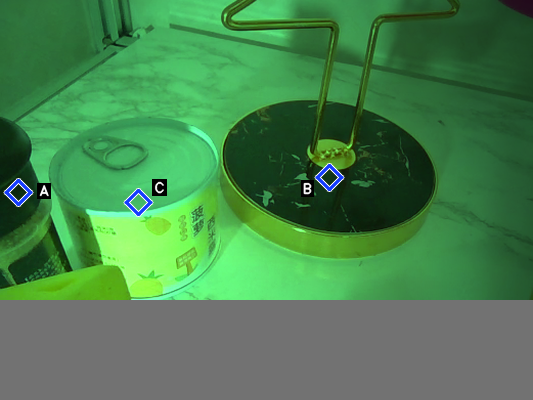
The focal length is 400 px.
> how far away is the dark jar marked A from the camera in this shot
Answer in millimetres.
Roughly 129mm from the viewpoint.
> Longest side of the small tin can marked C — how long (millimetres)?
Best guess, 96mm.
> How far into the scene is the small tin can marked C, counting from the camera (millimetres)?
Estimated at 174mm.
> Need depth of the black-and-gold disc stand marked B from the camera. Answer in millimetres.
That's 268mm.
